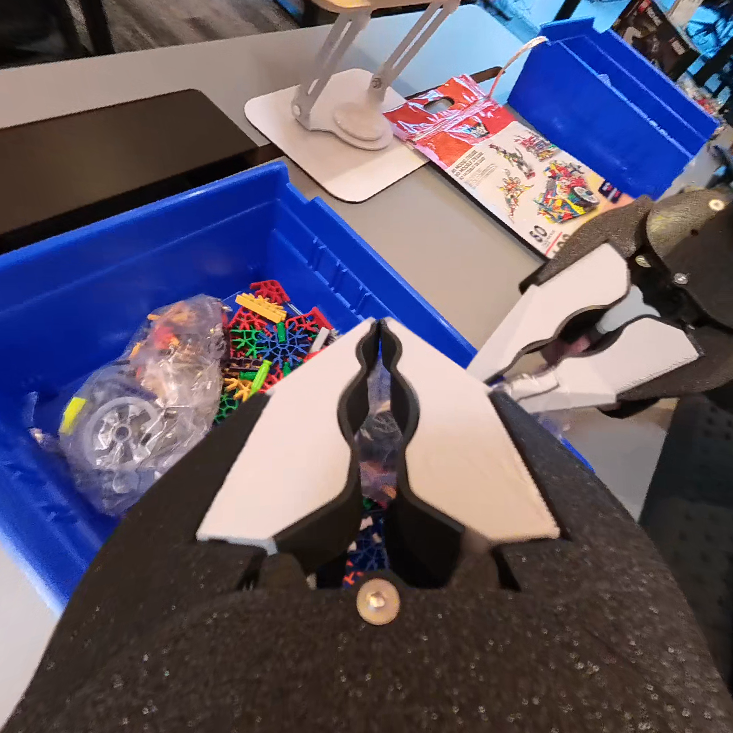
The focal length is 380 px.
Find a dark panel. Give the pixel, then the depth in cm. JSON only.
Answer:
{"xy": [83, 156], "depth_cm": 32.6}

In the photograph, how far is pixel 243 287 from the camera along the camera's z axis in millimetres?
310

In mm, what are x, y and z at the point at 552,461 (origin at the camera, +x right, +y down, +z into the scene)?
(39, 19, 75)

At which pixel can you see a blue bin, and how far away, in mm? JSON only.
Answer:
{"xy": [132, 223], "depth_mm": 202}

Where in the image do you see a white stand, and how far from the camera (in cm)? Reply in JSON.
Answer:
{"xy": [339, 126], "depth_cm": 42.9}

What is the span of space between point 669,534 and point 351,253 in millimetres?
362

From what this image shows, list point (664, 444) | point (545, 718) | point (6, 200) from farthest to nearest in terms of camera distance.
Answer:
1. point (664, 444)
2. point (6, 200)
3. point (545, 718)

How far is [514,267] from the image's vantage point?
0.43 m

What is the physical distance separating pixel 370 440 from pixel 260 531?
151 millimetres

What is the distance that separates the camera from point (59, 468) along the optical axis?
0.20m

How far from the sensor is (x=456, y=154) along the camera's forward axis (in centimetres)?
47.0

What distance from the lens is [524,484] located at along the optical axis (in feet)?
0.23

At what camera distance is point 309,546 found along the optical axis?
0.07 meters

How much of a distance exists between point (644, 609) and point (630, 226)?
0.17 meters

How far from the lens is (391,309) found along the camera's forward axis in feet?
0.83

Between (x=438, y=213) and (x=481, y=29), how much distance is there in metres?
0.55

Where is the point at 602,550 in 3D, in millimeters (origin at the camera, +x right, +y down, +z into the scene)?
(39, 30, 60)

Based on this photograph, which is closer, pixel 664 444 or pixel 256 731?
pixel 256 731

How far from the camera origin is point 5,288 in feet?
0.59

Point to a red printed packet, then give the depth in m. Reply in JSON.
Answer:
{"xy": [495, 156], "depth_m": 0.490}

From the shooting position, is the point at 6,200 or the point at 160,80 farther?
the point at 160,80

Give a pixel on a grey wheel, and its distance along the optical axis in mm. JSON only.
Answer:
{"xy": [132, 422], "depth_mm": 202}
